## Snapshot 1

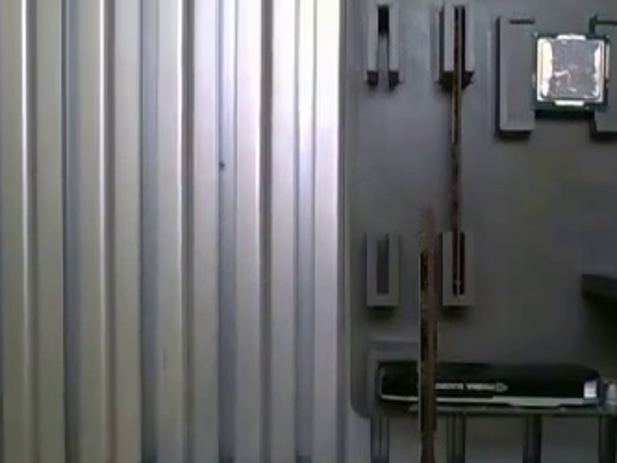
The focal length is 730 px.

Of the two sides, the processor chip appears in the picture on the right.
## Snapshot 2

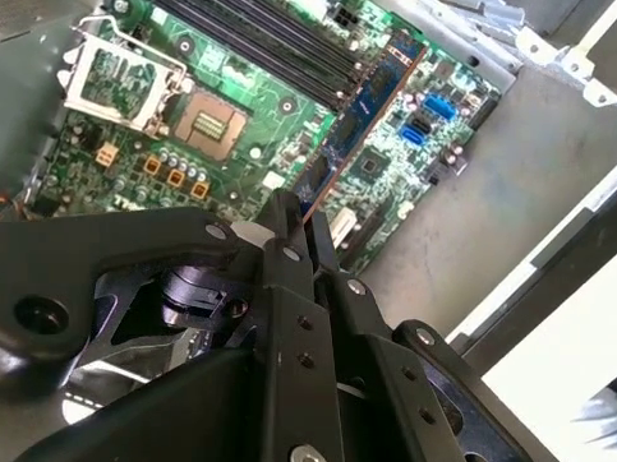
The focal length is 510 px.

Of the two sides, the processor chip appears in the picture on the left.
